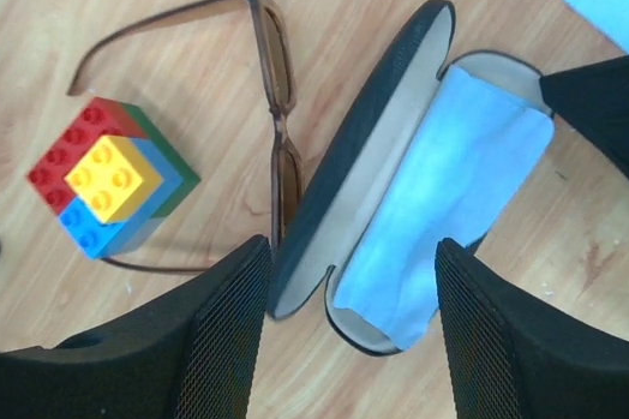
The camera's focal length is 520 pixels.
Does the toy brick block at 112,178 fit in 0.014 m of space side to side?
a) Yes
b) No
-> b
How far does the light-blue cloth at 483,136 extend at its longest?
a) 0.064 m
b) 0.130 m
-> b
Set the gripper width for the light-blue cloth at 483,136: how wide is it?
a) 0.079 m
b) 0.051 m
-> b
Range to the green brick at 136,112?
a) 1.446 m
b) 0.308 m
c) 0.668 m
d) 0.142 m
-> b
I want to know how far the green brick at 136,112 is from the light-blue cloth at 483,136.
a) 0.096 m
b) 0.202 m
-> b
